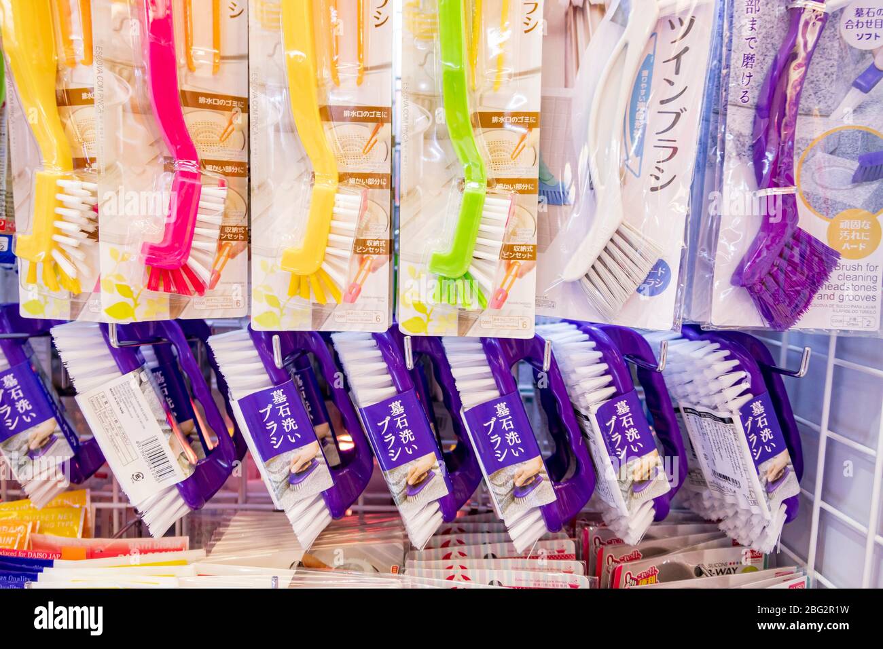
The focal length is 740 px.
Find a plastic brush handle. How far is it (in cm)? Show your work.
Position in the image: (656, 408)
Opposite edges: (632, 330), (667, 514)
Apparent size = sqrt((667 - 632)^2 + (514 - 330)^2) = 187 px
True size: about 13.0 cm
Depth = focal length * true size / apparent size = 740 * 13.0 / 187 = 51.4 cm
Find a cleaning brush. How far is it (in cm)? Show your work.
Position in the image: (300, 441)
Opposite edges: (246, 330), (334, 517)
Apparent size = sqrt((334 - 246)^2 + (517 - 330)^2) = 207 px
True size: about 13.5 cm
Depth = focal length * true size / apparent size = 740 * 13.5 / 207 = 48.3 cm
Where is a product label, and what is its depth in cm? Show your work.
Position in the image: (135, 434)
Opposite edges: (109, 383), (161, 489)
Apparent size = sqrt((161 - 109)^2 + (489 - 383)^2) = 118 px
True size: about 7.6 cm
Depth = focal length * true size / apparent size = 740 * 7.6 / 118 = 47.7 cm
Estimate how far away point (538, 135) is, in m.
0.454
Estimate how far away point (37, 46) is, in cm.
44.2
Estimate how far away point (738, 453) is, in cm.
48.0
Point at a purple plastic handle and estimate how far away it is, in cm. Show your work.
Position in the image: (759, 385)
Opposite edges: (731, 332), (797, 514)
Apparent size = sqrt((797 - 731)^2 + (514 - 332)^2) = 194 px
True size: about 13.2 cm
Depth = focal length * true size / apparent size = 740 * 13.2 / 194 = 50.4 cm
